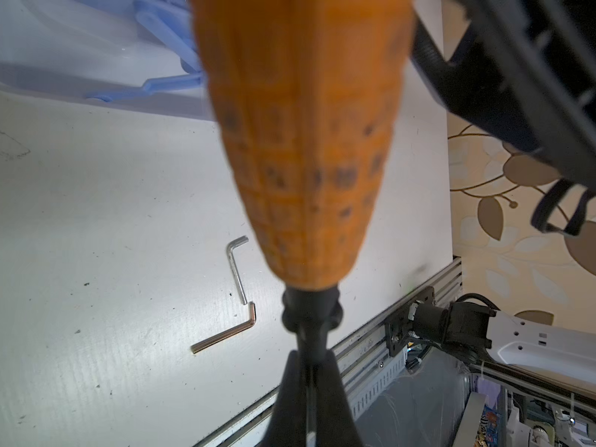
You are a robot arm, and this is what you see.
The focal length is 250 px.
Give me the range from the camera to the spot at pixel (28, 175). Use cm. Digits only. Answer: 17.9
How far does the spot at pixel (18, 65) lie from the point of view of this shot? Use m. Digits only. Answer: 0.175
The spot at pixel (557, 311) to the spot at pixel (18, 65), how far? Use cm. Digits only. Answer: 94.1
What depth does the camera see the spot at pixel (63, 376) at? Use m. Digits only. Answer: 0.190
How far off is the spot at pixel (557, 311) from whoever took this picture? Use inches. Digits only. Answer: 22.1
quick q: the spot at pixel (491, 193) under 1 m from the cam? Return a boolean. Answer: True
